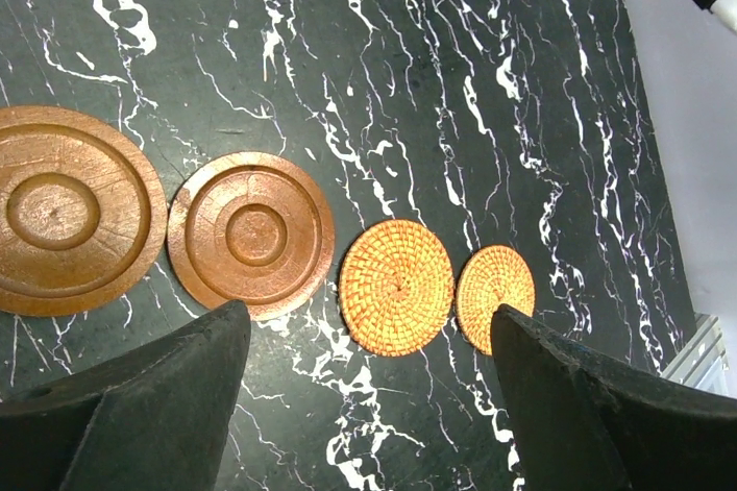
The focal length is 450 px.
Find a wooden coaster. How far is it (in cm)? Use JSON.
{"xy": [53, 198], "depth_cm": 23.6}
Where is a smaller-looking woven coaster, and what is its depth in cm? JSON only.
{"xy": [495, 284], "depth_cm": 40.9}
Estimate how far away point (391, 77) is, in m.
0.35
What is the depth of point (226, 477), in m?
0.29
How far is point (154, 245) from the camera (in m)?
0.26
